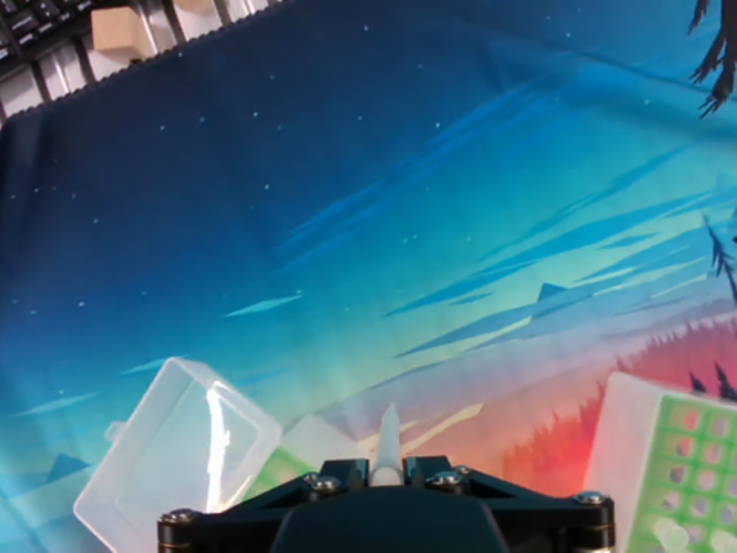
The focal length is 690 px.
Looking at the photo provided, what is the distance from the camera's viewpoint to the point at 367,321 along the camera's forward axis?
22.27 inches

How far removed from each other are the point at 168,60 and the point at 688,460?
487 millimetres

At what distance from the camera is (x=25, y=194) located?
58.1cm

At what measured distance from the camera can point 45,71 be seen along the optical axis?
1.914 feet

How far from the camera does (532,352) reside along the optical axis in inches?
21.92

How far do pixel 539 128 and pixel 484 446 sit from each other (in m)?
0.26

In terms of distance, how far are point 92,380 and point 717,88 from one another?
0.56 meters

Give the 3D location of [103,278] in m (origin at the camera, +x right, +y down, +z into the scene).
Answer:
(-0.217, 0.002, 0.580)

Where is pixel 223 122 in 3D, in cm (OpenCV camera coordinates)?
(-11.8, -12.6, 57.4)

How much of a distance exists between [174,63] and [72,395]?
0.28 meters

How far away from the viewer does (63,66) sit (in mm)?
582

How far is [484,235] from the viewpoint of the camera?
559 millimetres

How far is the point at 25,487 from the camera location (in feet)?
1.90

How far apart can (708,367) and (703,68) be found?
0.782 feet

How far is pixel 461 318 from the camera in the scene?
1.839 feet

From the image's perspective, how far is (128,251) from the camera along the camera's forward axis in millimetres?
578

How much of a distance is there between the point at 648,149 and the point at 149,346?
43.4cm

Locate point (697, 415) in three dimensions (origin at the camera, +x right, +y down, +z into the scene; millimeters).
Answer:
(201, 85, 417)
